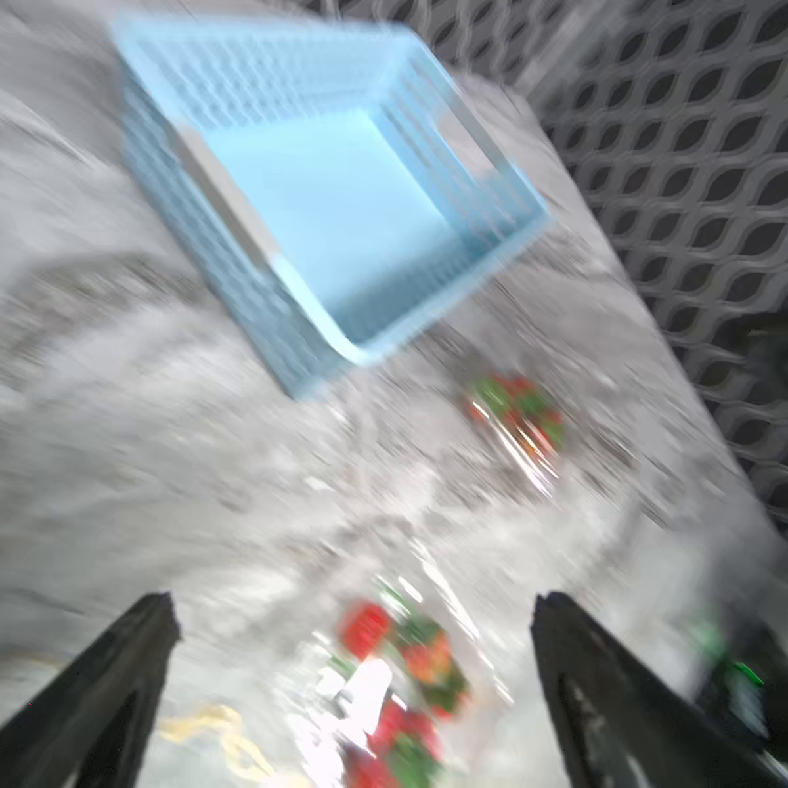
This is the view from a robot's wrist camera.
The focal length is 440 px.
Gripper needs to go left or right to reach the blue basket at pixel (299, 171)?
Left, no doubt.

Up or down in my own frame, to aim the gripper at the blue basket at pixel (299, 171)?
Move up.

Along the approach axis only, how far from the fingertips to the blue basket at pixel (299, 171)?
Approximately 351 mm.

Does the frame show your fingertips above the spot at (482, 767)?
Yes.

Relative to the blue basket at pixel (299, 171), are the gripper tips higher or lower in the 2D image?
In the 2D image, the gripper tips appear lower than the blue basket at pixel (299, 171).

